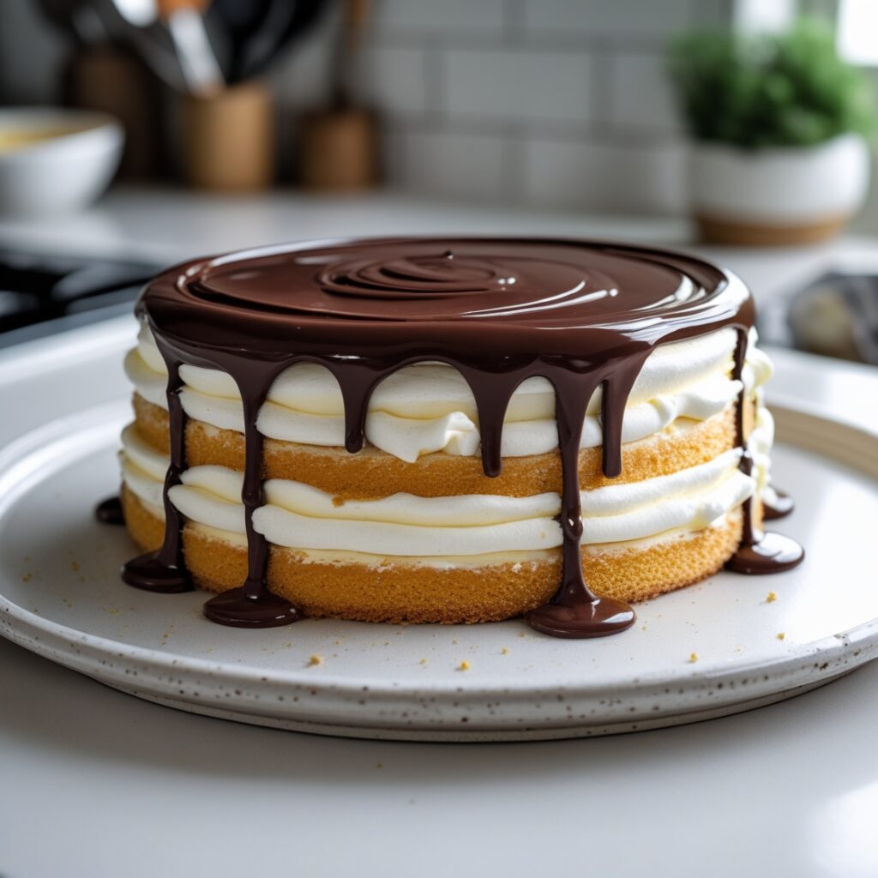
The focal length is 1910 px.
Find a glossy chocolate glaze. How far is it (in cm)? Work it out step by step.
Location: (449, 326)
Edge pixels: (169, 378), (753, 321)
Apparent size = √((753 − 169)² + (378 − 321)²) = 587 px
True size ≈ 23.2 cm
Depth = focal length × true size / apparent size = 1910 × 23.2 / 587 = 75.5 cm
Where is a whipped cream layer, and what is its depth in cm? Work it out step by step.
Location: (449, 399)
Edge pixels: (147, 399), (770, 373)
Apparent size = √((770 − 147)² + (399 − 373)²) = 624 px
True size ≈ 24.1 cm
Depth = focal length × true size / apparent size = 1910 × 24.1 / 624 = 73.8 cm
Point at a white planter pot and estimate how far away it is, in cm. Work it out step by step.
Location: (777, 190)
Edge pixels: (691, 199), (868, 180)
Apparent size = √((868 − 691)² + (199 − 180)²) = 178 px
True size ≈ 13.9 cm
Depth = focal length × true size / apparent size = 1910 × 13.9 / 178 = 149.2 cm
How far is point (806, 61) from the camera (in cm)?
145.0
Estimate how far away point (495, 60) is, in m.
1.78
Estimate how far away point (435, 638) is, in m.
0.73
